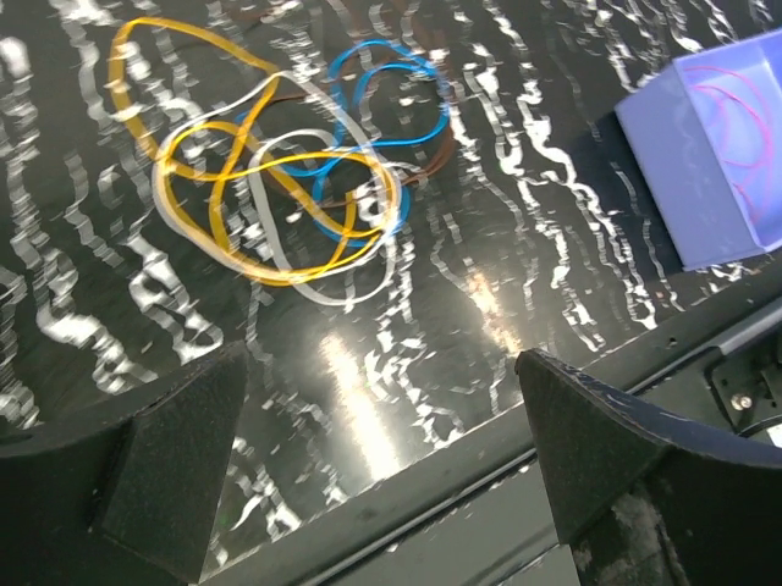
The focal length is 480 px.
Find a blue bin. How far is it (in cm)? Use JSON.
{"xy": [701, 125], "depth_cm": 36.9}
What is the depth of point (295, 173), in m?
0.349
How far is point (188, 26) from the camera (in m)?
0.347
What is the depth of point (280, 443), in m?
0.316
